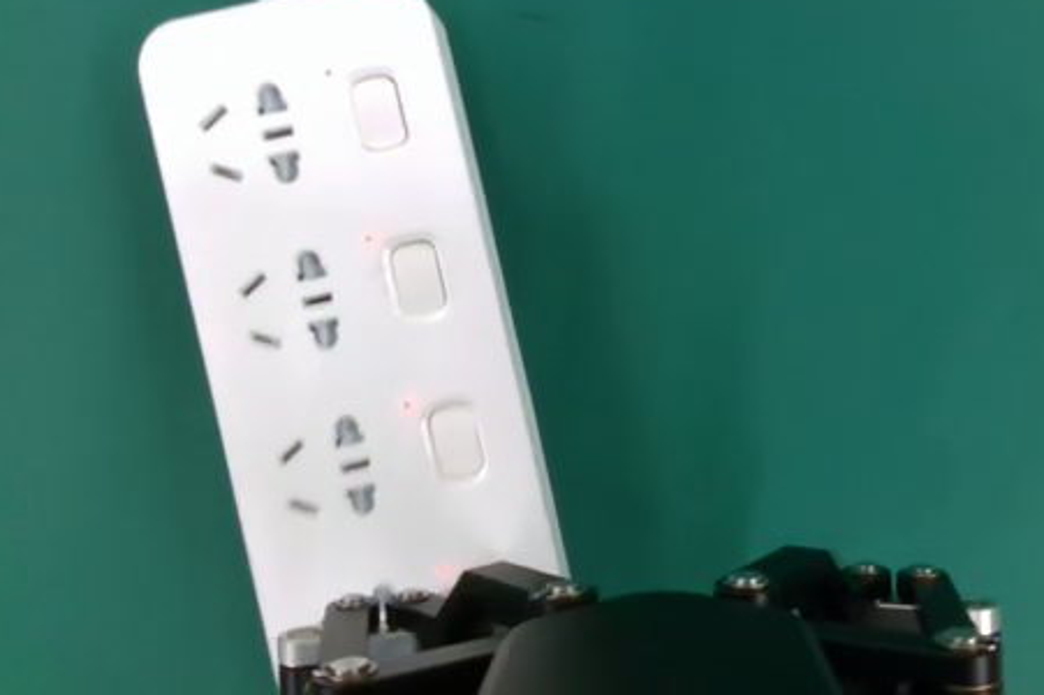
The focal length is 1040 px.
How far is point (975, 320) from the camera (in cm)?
29.5
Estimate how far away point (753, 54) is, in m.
0.292
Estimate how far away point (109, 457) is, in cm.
28.6
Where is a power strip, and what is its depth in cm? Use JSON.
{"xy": [299, 82], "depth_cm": 26.0}
